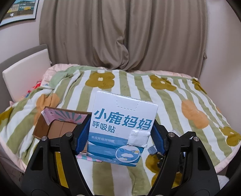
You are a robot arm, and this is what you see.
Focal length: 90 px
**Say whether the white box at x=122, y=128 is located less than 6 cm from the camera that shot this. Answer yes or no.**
no

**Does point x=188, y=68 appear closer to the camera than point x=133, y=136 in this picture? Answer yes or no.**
no

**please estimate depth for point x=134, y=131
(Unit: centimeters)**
The camera sees point x=134, y=131 at a depth of 8.5 cm.

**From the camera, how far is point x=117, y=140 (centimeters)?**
The camera is separated from point x=117, y=140 by 8.6 cm.

